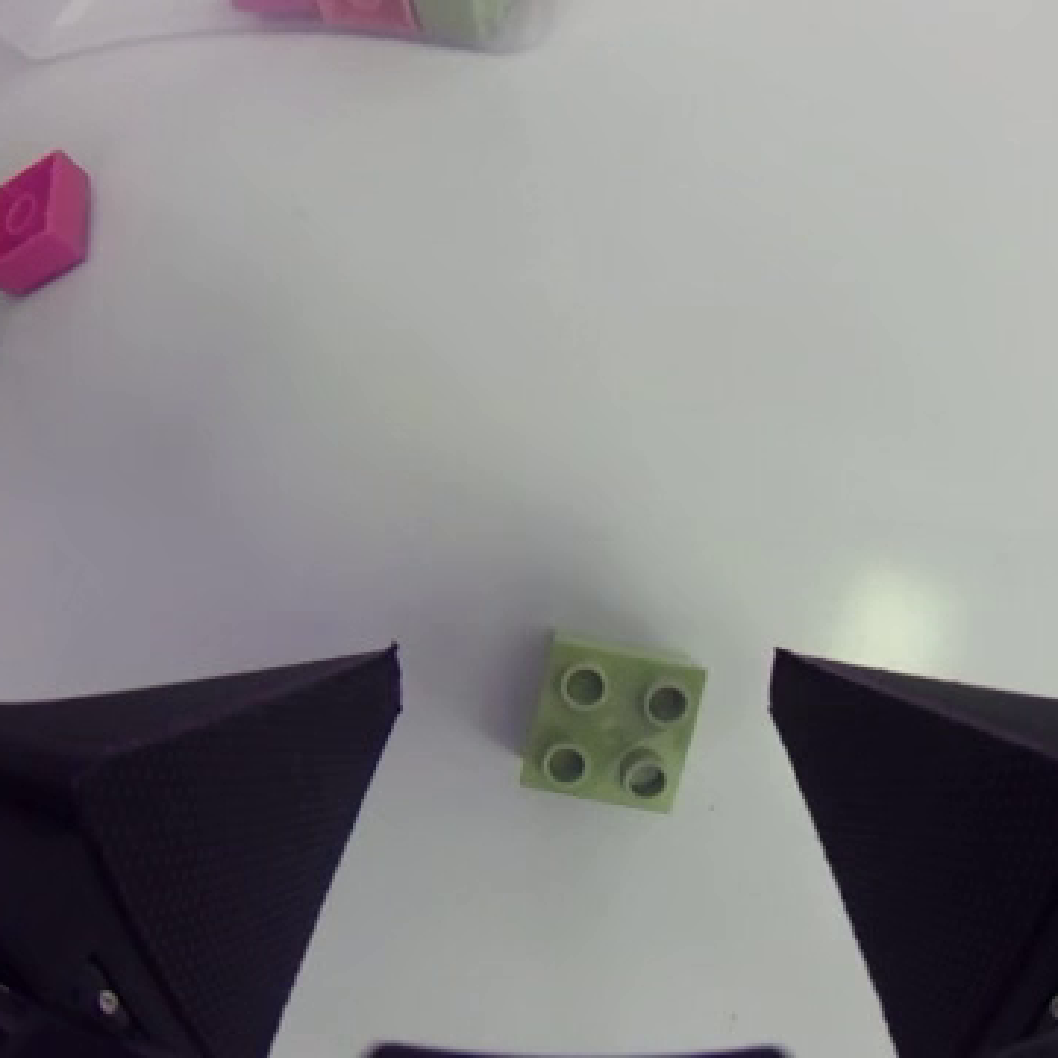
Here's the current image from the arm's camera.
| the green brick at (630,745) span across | 0.031 m. |
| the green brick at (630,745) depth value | 0.128 m. |
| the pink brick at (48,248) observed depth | 0.134 m. |
